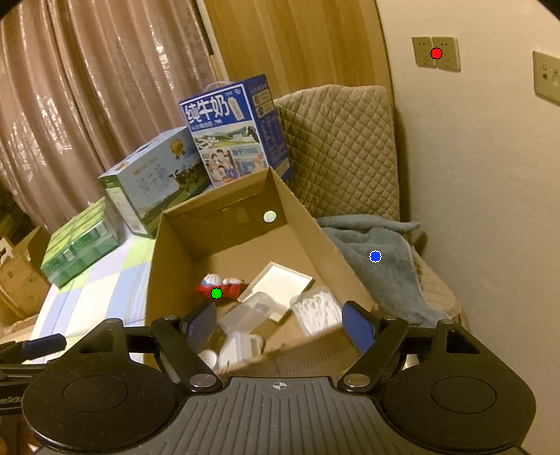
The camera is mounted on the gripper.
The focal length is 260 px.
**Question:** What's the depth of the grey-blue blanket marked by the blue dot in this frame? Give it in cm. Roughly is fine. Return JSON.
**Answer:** {"estimate_cm": 70}

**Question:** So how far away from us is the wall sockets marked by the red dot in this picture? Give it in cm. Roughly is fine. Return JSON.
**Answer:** {"estimate_cm": 44}

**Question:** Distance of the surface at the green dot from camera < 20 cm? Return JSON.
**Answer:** {"estimate": false}

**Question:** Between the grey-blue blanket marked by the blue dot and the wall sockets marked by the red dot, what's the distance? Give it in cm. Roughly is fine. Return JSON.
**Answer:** {"estimate_cm": 59}

